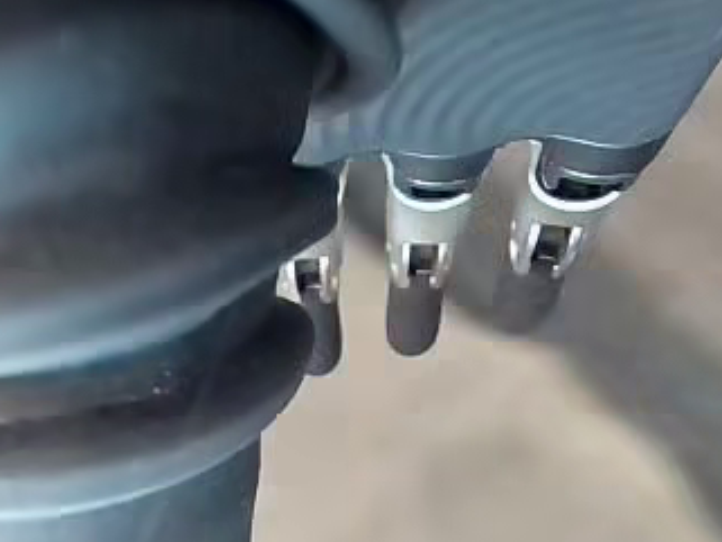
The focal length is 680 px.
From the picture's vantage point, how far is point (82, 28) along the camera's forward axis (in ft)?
0.145

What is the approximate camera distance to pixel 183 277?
0.165 feet

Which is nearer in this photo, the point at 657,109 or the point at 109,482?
the point at 109,482

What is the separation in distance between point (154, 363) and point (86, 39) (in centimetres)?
2.3

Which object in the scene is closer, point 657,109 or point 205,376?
point 205,376

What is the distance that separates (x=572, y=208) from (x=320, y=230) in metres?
0.091

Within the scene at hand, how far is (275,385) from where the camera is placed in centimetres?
6.4

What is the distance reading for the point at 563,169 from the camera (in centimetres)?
12.6

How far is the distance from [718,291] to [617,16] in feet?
1.708

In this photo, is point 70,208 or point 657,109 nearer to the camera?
point 70,208

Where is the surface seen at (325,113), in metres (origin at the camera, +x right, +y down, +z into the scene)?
(-0.004, -0.016, 0.074)

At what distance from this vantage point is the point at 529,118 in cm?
9.4

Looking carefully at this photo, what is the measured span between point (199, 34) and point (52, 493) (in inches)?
1.39

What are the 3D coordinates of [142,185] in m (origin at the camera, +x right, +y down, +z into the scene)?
(-0.015, -0.006, 0.048)

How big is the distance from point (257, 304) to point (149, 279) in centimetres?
1.7

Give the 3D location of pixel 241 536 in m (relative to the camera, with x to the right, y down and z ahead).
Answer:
(-0.013, 0.028, 0.067)

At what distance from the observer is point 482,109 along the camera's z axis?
0.296 feet

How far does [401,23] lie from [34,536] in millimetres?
57

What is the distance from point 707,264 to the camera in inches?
21.53

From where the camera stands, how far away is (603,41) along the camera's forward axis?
84 millimetres

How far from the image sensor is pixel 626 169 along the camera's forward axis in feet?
0.387
